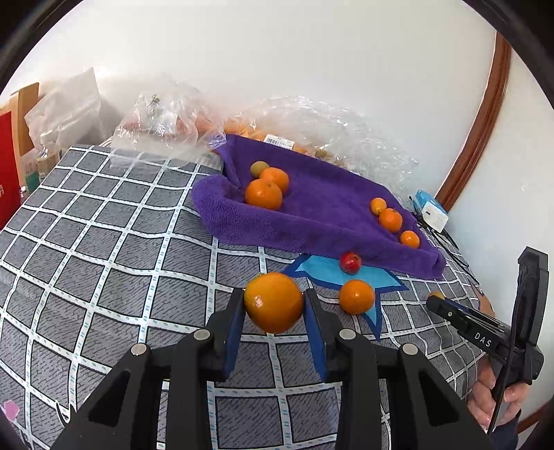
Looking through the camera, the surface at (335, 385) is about 11.7 centimetres away.
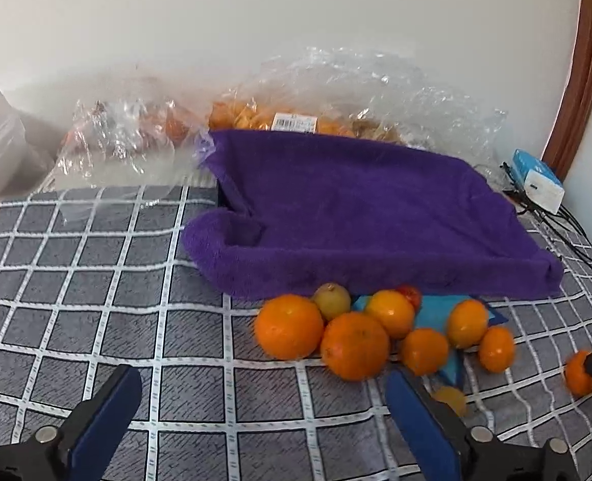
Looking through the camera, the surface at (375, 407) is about 15.6 centimetres away.
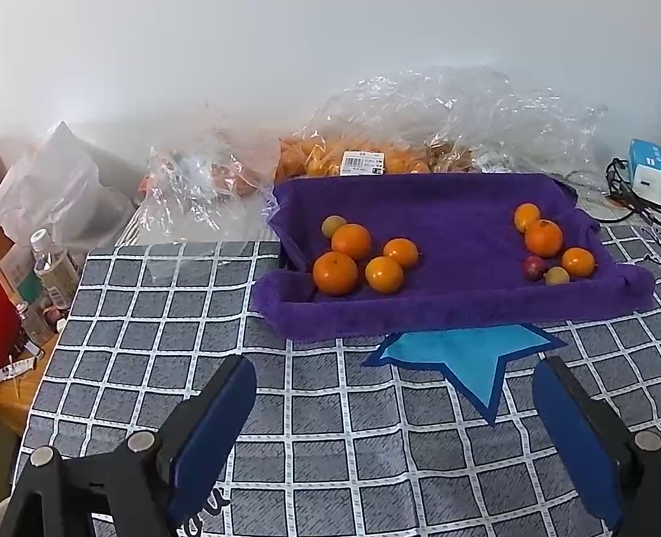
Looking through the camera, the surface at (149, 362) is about 31.7 centimetres away.
